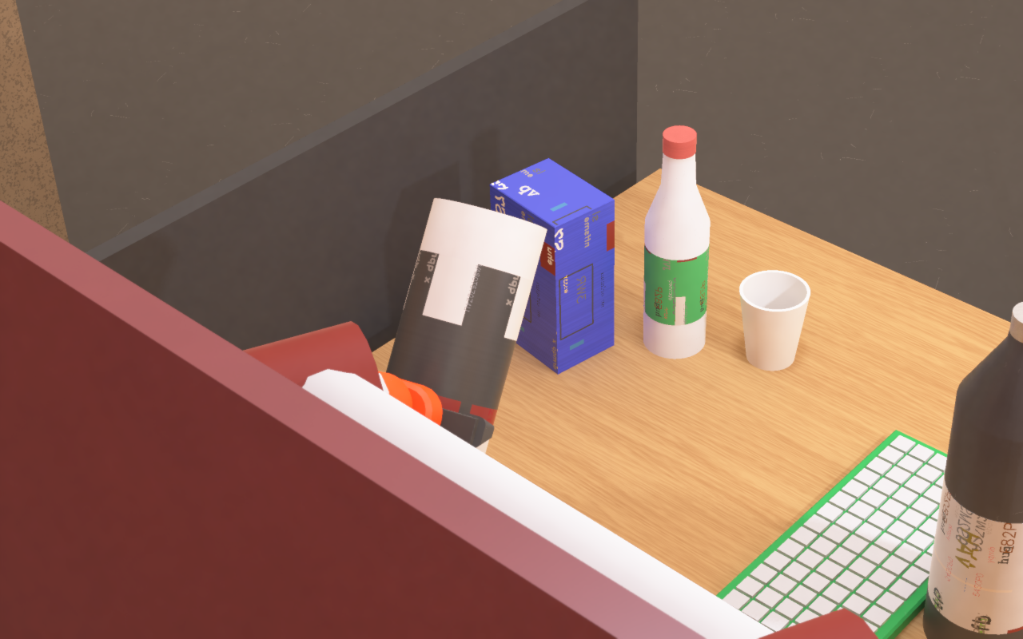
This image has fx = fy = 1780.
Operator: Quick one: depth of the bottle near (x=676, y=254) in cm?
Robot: 163
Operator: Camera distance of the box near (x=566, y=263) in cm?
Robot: 162
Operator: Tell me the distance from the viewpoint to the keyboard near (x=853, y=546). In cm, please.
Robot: 146
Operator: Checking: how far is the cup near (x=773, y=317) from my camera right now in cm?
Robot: 163
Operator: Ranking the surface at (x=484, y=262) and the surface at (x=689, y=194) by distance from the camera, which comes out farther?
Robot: surface at (x=689, y=194)
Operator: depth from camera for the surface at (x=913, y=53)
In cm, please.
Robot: 346
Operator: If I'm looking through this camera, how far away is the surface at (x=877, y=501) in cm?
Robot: 151
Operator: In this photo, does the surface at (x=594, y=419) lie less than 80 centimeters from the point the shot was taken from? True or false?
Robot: false
